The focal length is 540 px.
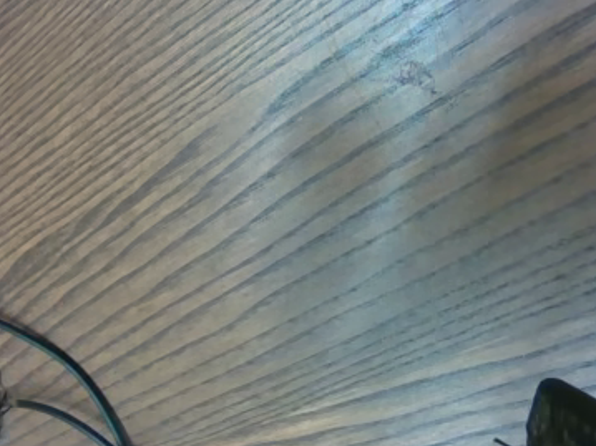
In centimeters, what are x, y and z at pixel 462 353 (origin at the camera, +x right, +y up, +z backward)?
(6.0, -4.8, -20.2)

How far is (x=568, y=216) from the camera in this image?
17.8cm

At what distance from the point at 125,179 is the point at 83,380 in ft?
0.357

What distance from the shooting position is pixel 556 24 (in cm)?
16.2

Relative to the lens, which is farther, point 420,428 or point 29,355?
point 29,355

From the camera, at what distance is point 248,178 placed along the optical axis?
20.6 cm

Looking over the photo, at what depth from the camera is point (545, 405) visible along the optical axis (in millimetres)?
94

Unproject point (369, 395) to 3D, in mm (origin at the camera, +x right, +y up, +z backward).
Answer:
(28, -69, -218)

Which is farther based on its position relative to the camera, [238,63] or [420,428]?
[420,428]

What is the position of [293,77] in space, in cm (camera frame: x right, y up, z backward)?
(-0.2, 5.2, -19.0)

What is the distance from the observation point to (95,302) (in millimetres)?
246

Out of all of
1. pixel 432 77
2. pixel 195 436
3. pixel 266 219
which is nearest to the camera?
pixel 432 77

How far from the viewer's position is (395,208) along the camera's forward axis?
19.3 centimetres

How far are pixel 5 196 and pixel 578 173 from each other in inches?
9.29

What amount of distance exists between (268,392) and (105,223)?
10.2 cm

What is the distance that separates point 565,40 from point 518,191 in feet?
0.158

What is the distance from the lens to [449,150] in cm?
18.2

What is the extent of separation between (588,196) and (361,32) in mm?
90

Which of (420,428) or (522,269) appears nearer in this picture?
(522,269)

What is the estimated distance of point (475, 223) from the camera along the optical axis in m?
0.186

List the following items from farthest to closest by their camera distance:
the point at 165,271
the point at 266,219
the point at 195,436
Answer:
the point at 195,436
the point at 165,271
the point at 266,219

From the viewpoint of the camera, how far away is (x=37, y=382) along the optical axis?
27.3cm

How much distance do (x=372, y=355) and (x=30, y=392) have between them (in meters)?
0.185
